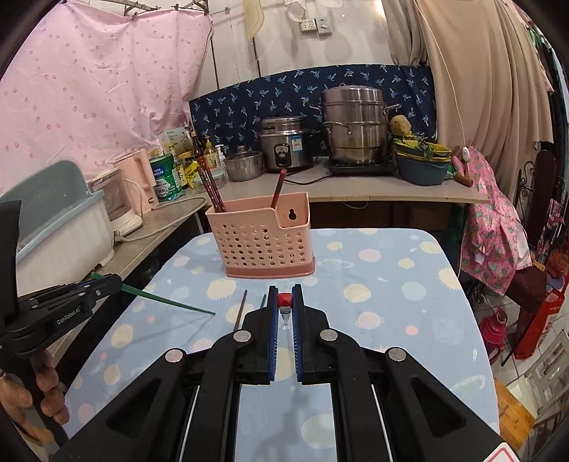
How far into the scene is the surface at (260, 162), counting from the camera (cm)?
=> 98.3
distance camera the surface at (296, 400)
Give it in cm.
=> 21.5
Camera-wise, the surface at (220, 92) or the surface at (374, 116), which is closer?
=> surface at (374, 116)
